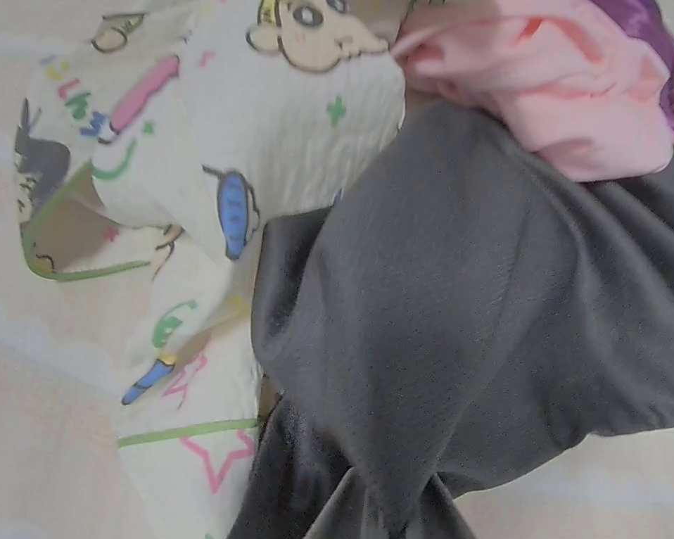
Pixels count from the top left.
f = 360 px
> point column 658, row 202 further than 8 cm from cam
Yes.
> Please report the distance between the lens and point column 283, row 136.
9.3 cm.
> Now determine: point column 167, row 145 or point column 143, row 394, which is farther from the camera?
Point column 143, row 394.
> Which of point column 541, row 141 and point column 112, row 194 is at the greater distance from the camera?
Point column 541, row 141.
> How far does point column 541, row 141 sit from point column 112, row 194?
15.6 cm.
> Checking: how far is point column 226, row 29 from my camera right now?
9.3 cm.
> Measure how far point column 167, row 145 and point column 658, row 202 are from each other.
19.5 cm.
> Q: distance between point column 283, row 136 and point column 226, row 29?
3.8 cm.
